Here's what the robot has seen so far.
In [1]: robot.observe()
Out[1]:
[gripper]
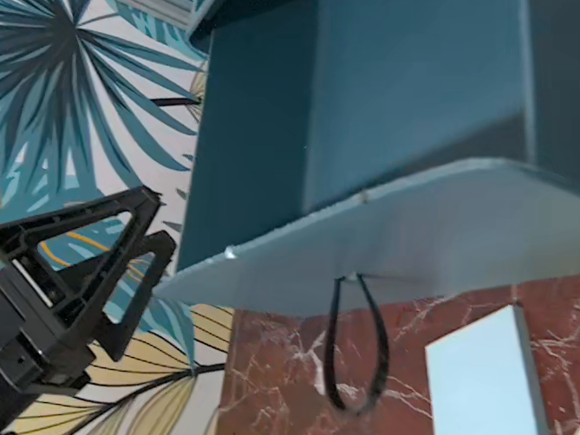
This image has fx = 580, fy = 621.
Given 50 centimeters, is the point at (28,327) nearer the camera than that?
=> Yep
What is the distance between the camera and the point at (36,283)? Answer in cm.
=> 29.3
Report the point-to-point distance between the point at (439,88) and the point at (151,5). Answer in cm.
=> 72.7
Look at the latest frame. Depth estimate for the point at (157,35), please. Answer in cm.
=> 86.4
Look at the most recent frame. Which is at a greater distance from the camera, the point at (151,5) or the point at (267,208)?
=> point at (151,5)
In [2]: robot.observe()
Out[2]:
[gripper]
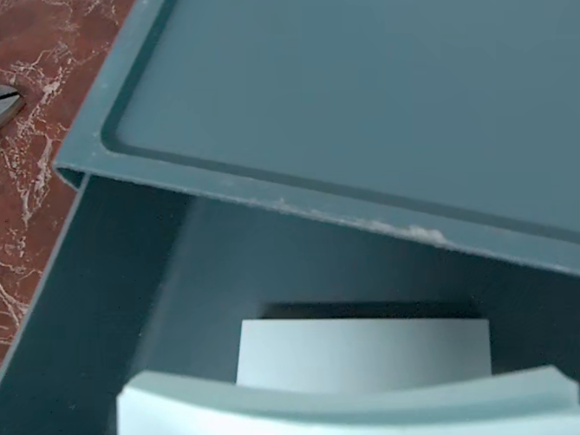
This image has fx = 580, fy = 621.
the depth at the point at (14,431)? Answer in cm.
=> 16.3
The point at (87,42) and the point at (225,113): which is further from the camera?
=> point at (87,42)
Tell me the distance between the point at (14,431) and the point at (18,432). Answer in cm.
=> 0.1
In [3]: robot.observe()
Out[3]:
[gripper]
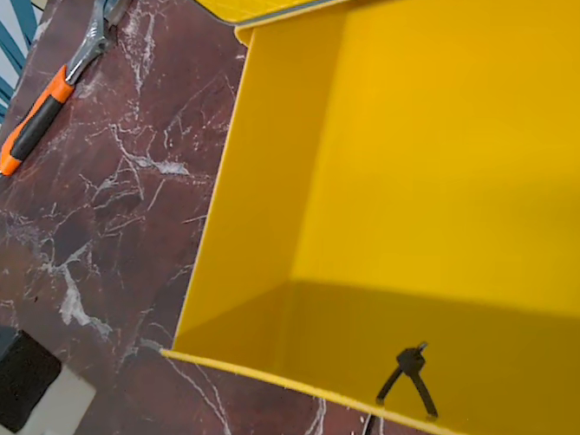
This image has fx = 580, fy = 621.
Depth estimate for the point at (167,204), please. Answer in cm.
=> 37.9
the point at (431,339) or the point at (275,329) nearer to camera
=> point at (431,339)
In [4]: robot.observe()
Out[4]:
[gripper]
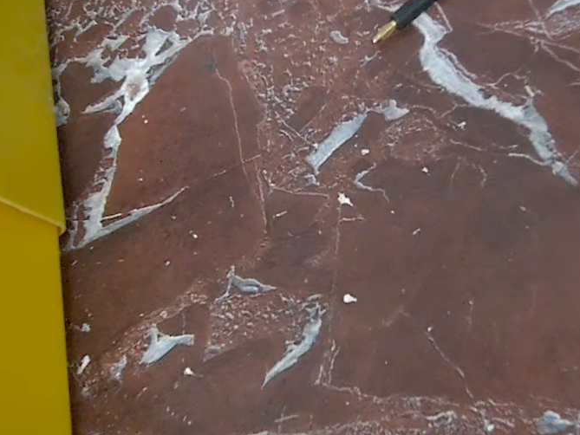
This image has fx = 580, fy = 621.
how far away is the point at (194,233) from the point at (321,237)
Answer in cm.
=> 6.1
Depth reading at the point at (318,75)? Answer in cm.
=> 27.5
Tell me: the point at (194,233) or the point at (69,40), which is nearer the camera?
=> point at (194,233)
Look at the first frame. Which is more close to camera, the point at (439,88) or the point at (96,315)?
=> point at (439,88)
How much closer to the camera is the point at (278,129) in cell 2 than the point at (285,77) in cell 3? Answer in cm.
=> 12.3
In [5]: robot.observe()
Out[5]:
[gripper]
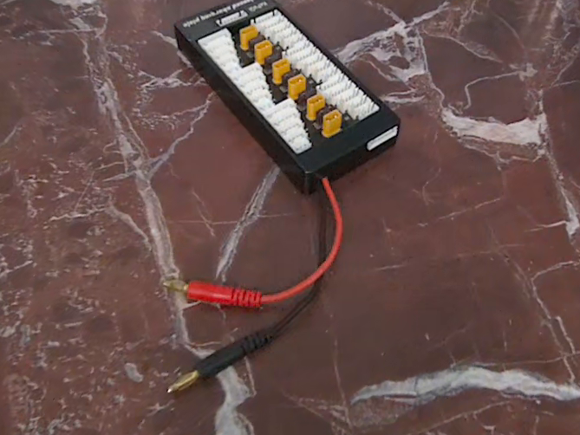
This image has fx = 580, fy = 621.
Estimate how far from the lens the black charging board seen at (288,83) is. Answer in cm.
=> 33.8
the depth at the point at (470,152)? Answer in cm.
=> 33.5
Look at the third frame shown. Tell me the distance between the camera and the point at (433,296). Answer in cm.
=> 23.4
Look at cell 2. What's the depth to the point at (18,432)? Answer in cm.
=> 16.4
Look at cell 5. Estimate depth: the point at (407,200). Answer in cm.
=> 31.5
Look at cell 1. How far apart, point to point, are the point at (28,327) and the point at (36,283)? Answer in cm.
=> 1.9
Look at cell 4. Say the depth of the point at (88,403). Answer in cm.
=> 27.0
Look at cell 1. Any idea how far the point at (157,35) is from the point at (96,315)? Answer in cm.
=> 63.9
